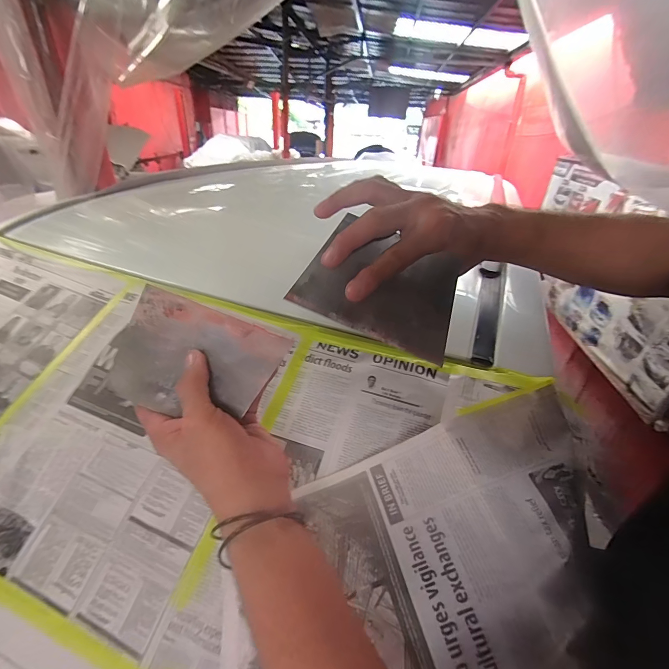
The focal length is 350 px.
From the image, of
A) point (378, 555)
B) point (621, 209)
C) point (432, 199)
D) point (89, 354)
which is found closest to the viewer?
point (432, 199)

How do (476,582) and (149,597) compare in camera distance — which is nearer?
(476,582)

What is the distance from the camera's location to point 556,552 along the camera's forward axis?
31.9 centimetres

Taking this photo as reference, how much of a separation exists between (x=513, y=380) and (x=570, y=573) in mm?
204

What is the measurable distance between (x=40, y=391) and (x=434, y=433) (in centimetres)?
56.3

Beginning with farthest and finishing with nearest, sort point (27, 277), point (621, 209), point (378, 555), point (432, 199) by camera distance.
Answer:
1. point (621, 209)
2. point (27, 277)
3. point (378, 555)
4. point (432, 199)

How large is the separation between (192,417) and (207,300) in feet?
1.155

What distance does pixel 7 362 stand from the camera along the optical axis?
55.2cm

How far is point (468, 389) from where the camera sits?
1.472ft

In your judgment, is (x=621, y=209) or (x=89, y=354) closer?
(x=89, y=354)

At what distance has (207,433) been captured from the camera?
0.808ft

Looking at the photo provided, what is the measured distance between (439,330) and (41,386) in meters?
0.577

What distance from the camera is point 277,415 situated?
0.465m

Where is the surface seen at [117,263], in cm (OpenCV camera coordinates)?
(-63.8, -21.0, 102.5)

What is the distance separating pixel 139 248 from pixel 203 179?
367 millimetres

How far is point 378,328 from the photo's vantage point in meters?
0.305

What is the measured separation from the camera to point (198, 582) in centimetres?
37.3

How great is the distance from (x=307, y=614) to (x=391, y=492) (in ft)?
0.605

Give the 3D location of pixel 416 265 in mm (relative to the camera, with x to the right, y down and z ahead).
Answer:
(73, -62, 312)

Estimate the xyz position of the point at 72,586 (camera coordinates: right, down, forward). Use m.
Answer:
(-0.289, 0.277, 0.385)

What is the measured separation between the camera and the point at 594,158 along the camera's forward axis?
1.335 meters

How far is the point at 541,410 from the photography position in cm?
38.5

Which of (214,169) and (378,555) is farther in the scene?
(214,169)
